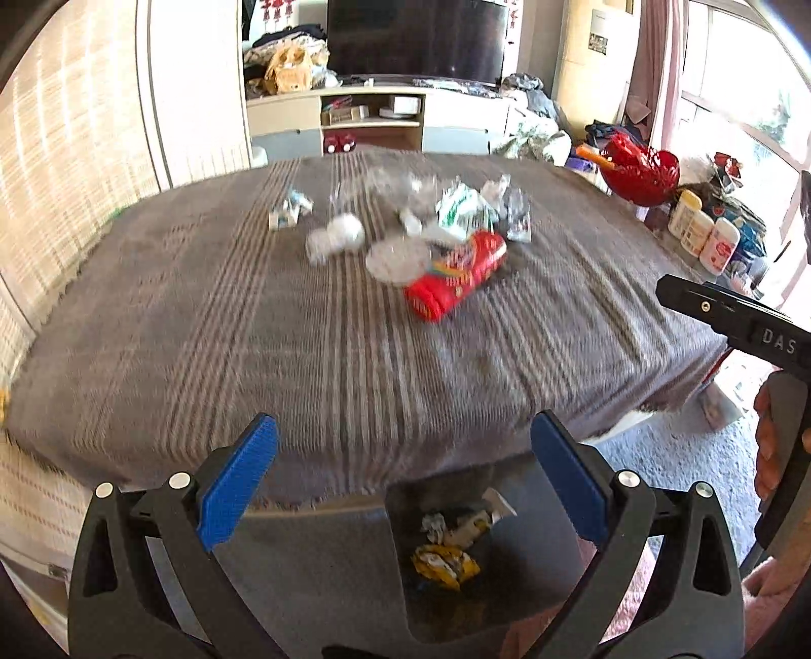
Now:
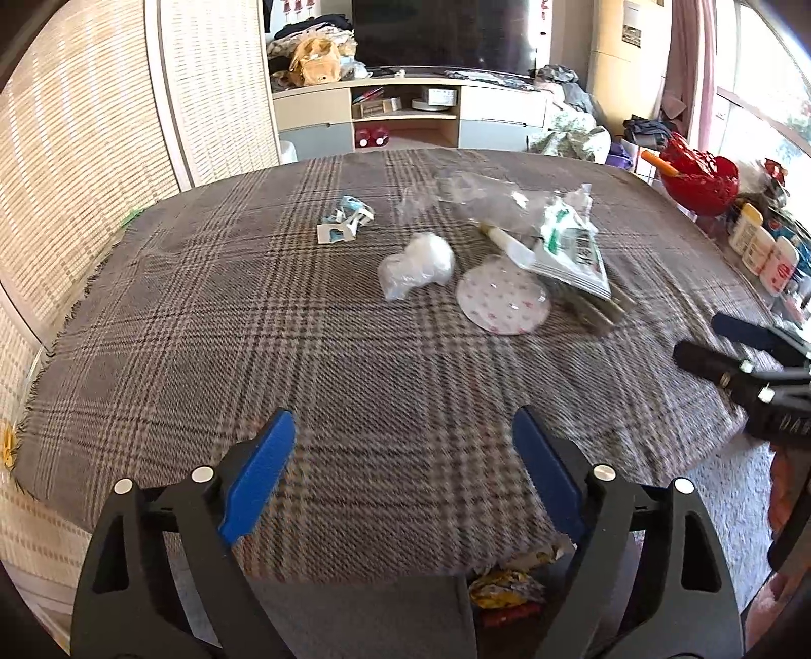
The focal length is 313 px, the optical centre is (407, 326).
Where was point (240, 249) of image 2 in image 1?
[209, 233]
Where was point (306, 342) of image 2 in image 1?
[251, 292]
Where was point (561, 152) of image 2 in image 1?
[521, 156]
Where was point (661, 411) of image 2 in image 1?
[541, 346]
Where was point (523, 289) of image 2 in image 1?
[417, 253]
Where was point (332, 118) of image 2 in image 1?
[302, 125]
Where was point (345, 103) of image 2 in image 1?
[315, 111]
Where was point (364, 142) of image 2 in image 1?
[331, 148]
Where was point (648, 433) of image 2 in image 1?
[524, 361]
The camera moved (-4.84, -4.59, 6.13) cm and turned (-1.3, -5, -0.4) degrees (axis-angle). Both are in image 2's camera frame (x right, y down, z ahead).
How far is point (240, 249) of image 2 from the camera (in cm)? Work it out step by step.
Match in image 1: (209, 233)
Lens distortion: too large to triangulate
Depth ≈ 26.9 cm
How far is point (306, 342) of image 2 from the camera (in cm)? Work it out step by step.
Match in image 1: (251, 292)
Lens distortion: too large to triangulate
Depth ≈ 19.2 cm
